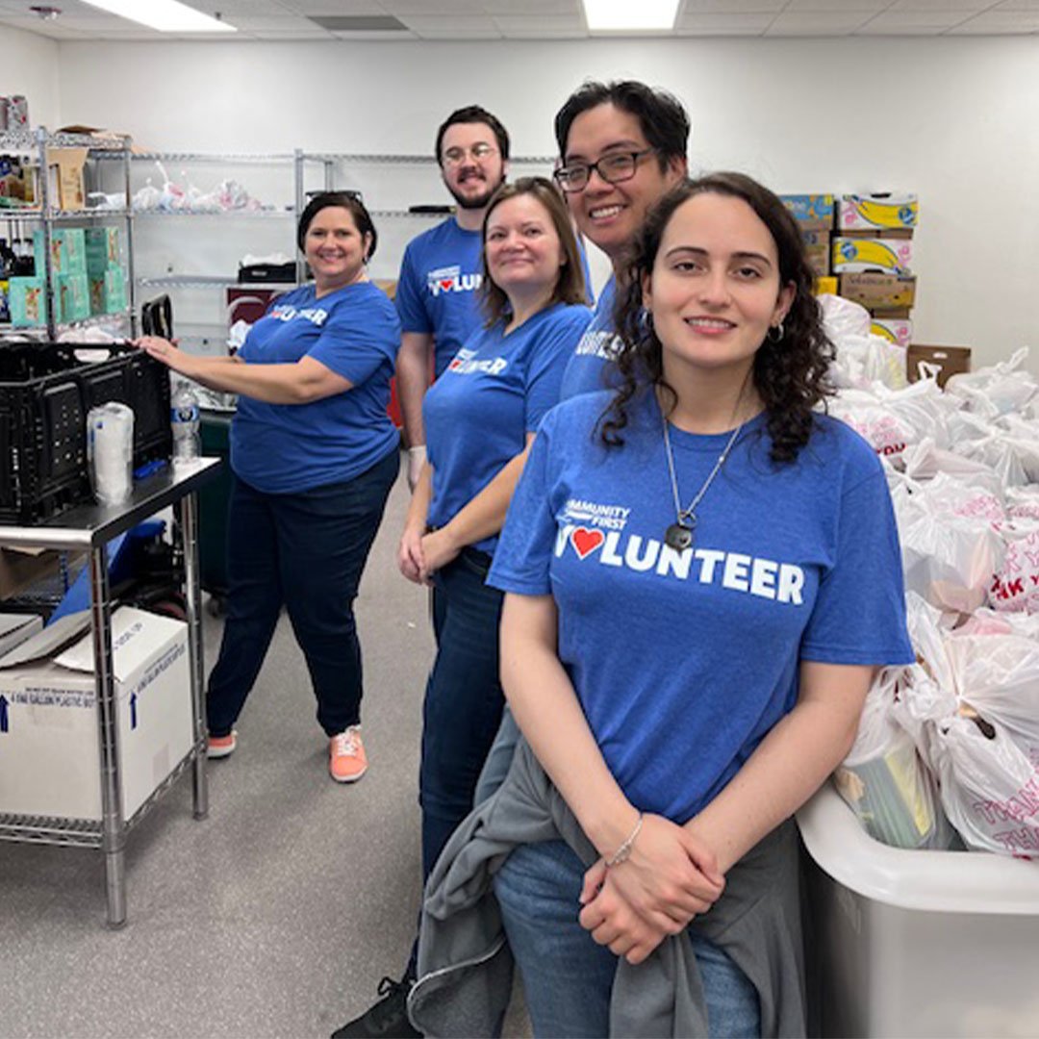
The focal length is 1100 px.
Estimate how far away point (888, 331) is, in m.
6.680
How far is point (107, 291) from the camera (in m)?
5.898
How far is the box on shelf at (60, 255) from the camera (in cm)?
543.0
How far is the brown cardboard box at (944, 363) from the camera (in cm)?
646.9
